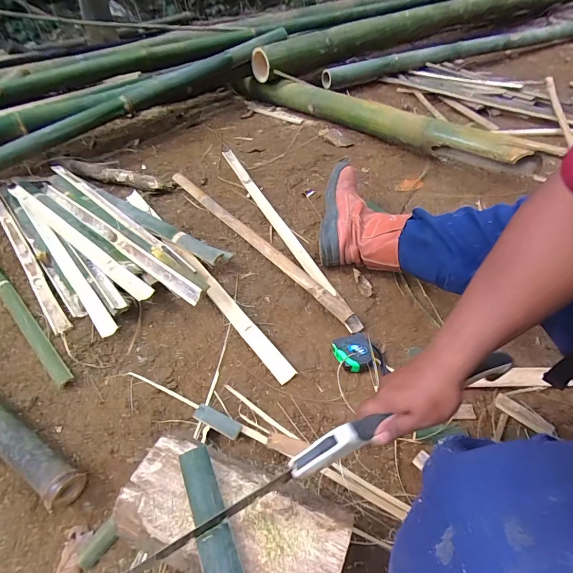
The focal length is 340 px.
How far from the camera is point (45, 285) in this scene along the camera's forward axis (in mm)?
809

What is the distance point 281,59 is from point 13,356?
1.469 meters

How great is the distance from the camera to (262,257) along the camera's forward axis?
0.846 meters

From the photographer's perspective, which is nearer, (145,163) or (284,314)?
(284,314)

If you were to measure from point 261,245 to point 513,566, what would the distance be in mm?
777

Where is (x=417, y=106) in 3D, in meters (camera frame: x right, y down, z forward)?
(0.563, -0.772, 1.467)

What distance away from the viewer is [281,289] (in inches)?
30.94

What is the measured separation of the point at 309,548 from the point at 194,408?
0.306m

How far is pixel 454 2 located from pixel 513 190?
1.709 meters

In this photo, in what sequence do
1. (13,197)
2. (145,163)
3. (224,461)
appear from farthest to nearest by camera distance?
(145,163)
(13,197)
(224,461)

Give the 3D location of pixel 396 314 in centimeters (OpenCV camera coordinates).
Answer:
(23.7, 6.1, 74.0)

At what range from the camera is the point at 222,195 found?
1032 millimetres

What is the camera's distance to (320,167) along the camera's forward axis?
44.85 inches

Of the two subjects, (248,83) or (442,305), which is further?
(248,83)

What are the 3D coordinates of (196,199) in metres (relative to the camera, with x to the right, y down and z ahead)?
(-0.267, -0.259, 1.019)

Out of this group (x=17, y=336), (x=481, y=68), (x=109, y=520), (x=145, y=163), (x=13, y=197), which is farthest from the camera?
(x=481, y=68)

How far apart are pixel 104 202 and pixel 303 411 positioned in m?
0.819

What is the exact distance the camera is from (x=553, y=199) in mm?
321

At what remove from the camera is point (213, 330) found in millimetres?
716

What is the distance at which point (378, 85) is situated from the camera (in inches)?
62.74

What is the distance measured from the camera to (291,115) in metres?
1.459

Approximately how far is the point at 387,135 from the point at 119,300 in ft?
3.394
